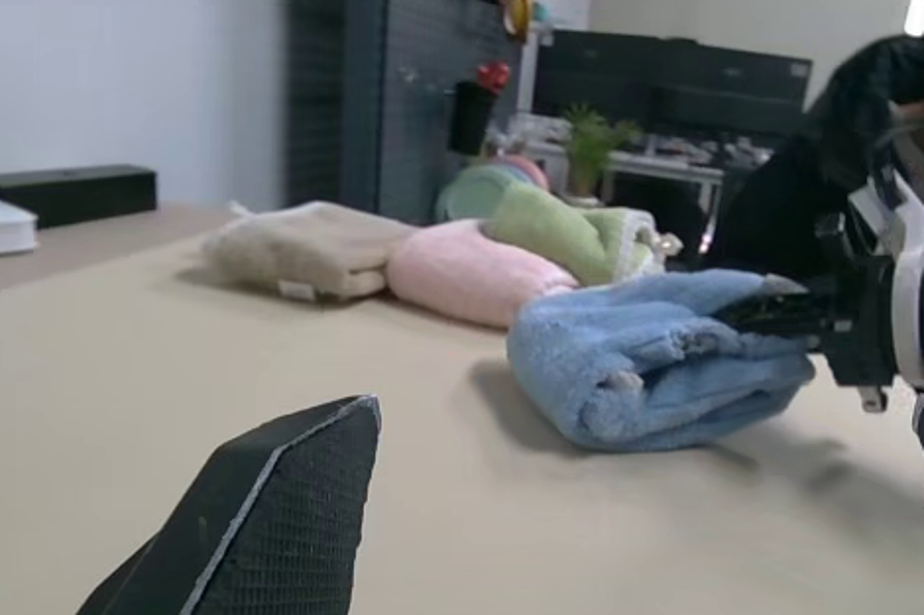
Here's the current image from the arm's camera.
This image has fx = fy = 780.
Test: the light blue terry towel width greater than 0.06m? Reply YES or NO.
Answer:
YES
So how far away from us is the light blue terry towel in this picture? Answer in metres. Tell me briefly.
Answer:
Roughly 0.378m.
